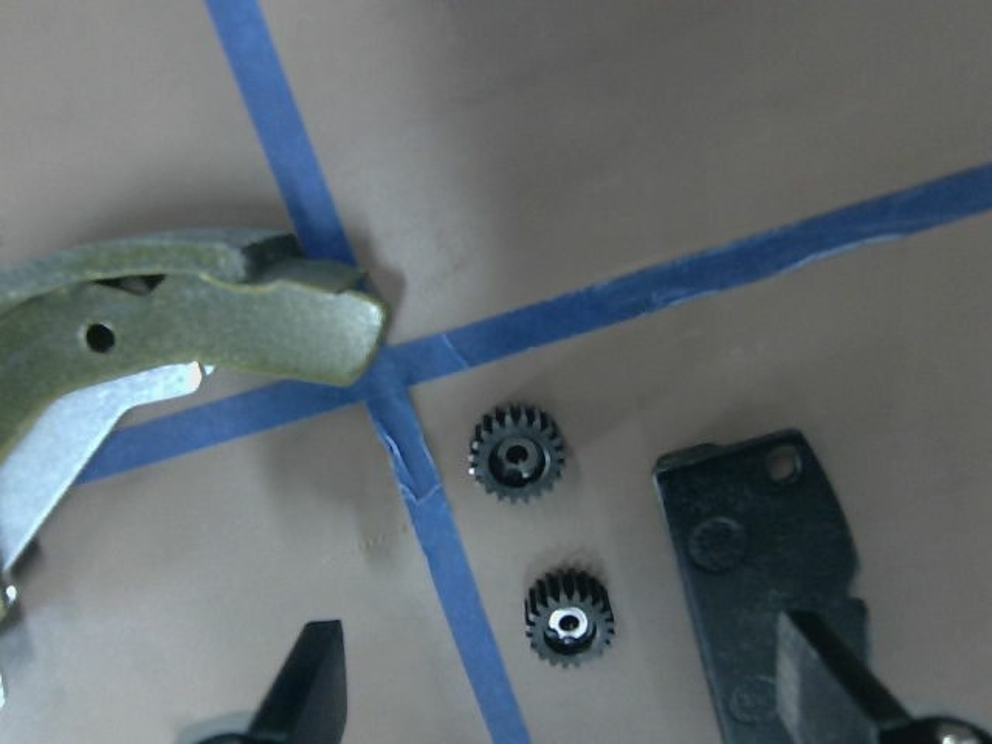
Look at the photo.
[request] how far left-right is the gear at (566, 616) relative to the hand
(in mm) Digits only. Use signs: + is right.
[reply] 4
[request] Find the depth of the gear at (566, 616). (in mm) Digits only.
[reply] 177
